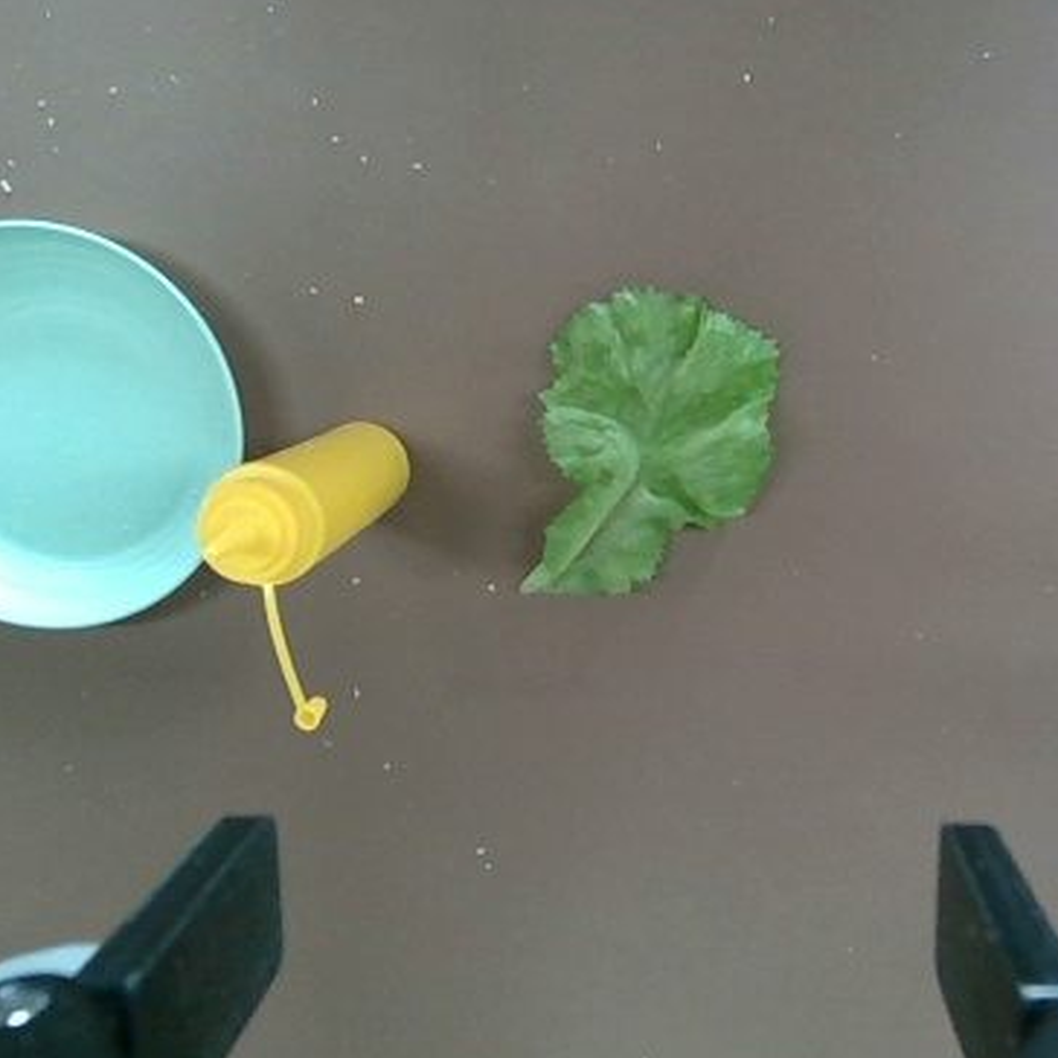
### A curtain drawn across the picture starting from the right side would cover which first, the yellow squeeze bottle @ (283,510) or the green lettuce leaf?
The green lettuce leaf.

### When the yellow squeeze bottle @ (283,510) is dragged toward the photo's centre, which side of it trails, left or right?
Left.

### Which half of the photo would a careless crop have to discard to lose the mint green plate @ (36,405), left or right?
Left.

